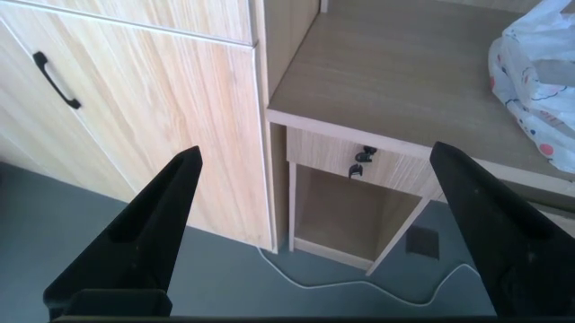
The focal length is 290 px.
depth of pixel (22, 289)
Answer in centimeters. Around 97.2 cm
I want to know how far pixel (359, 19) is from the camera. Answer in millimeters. Around 624 mm
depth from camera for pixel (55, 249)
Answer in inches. Around 41.3 in
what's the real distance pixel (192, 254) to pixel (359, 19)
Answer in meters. Around 0.886 m
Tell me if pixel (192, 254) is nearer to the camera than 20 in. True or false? False
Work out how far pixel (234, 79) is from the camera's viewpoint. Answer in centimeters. Around 42.5 cm
